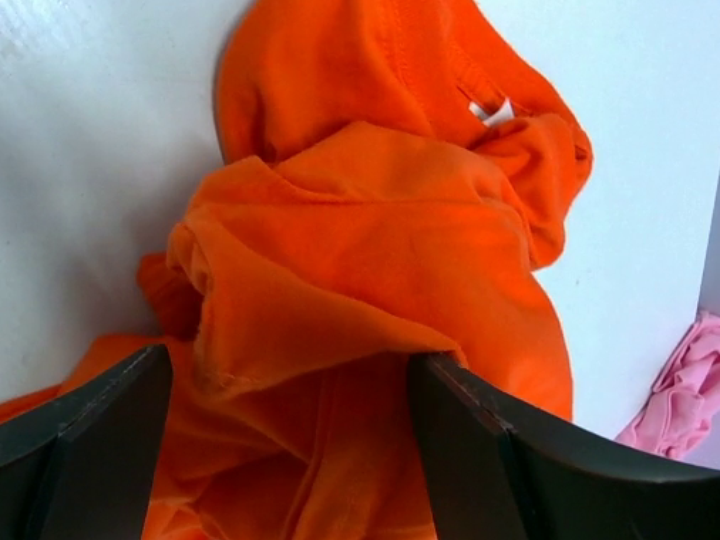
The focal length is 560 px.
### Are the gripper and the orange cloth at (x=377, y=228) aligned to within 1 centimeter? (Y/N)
N.

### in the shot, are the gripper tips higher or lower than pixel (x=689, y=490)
In the shot, the gripper tips appear higher than pixel (x=689, y=490).

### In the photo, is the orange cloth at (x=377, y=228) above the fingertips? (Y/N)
Y.

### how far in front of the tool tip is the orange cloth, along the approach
The orange cloth: 2.7 centimeters.

